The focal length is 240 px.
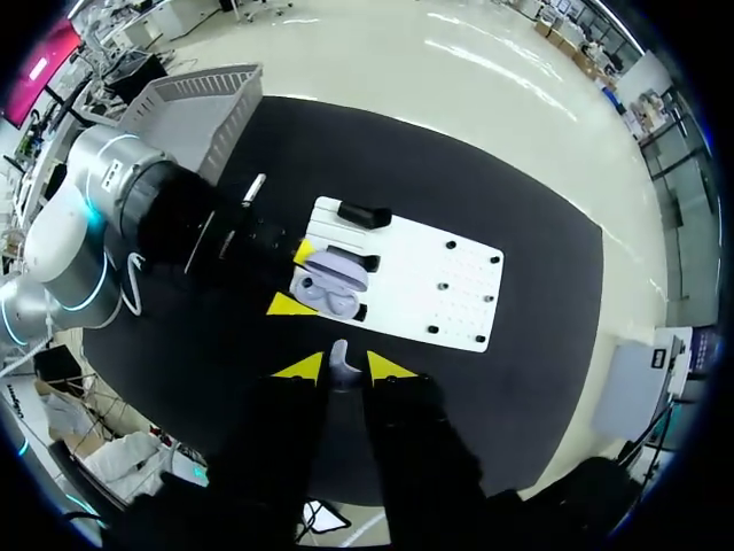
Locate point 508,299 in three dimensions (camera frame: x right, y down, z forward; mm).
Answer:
(242, 48, 322)

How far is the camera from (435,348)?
30.7cm

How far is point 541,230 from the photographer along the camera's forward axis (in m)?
0.342

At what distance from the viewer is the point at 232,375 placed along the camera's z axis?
11.36 inches

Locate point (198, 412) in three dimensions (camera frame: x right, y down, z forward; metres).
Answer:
(-0.244, 0.228, 0.275)

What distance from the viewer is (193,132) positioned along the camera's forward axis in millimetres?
340

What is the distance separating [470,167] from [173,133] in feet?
1.893

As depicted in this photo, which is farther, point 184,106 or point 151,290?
point 184,106

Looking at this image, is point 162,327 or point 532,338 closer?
point 162,327

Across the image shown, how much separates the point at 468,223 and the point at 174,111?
0.640m

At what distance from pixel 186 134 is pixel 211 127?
0.201ft

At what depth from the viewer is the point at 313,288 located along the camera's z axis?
0.172m

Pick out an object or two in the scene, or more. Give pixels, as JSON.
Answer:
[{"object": "small white earbud", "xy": [340, 355]}]

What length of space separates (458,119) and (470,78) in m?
0.094

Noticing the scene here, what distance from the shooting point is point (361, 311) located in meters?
0.272

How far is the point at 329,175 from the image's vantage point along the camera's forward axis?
1.097 feet

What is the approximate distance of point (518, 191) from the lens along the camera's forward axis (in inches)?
13.77

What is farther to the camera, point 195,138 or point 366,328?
point 195,138
